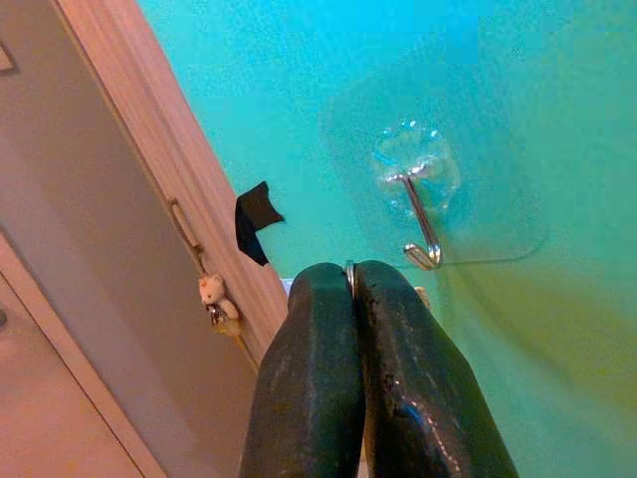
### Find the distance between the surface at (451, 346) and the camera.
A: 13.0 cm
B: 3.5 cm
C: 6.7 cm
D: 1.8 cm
C

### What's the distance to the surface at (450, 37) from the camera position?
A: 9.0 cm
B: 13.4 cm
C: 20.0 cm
A

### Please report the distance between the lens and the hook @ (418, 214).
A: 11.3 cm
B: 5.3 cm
A

